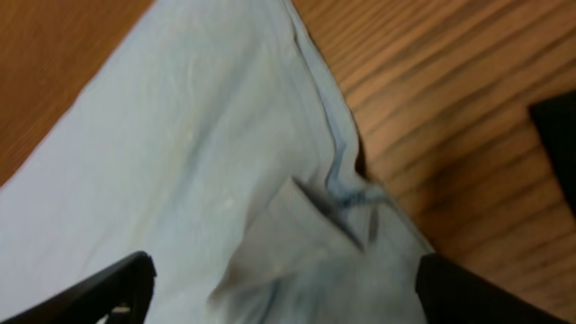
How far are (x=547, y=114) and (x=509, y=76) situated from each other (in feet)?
0.061

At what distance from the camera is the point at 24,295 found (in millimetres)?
229

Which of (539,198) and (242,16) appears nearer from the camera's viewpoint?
(539,198)

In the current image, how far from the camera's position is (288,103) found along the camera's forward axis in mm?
141

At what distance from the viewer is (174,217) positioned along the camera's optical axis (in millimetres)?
170

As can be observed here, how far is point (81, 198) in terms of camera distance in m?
0.201

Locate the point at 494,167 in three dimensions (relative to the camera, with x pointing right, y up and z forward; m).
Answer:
(0.081, -0.003, 0.112)

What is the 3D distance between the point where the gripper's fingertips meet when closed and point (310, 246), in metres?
0.044

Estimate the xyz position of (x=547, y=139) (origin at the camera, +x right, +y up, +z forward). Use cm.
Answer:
(9.6, 0.8, 10.5)

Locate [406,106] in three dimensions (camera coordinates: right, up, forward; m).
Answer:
(0.051, 0.023, 0.123)

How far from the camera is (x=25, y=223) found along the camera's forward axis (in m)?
0.226

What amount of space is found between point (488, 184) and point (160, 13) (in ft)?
0.619

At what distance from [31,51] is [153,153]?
0.468ft

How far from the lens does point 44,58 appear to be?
21.2 centimetres

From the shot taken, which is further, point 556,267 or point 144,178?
point 144,178

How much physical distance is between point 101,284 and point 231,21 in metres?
0.134

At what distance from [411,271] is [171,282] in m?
0.133

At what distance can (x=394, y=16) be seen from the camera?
4.85 inches

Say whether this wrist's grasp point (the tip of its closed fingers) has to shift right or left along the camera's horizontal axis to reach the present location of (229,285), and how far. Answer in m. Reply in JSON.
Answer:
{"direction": "left", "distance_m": 0.030}

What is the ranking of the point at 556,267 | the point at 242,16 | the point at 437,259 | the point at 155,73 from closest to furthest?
the point at 437,259 → the point at 556,267 → the point at 242,16 → the point at 155,73

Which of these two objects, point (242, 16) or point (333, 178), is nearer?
point (333, 178)

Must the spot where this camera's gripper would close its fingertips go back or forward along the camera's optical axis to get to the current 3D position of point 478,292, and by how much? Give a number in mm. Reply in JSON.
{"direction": "back", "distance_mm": 28}

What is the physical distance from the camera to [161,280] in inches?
6.91

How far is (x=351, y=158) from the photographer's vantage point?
0.413 ft

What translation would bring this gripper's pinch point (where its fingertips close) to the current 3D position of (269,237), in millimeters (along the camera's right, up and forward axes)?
(-8, -3, 50)

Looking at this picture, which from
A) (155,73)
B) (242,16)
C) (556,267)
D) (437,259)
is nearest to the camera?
(437,259)

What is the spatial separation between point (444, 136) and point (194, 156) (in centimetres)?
12.4
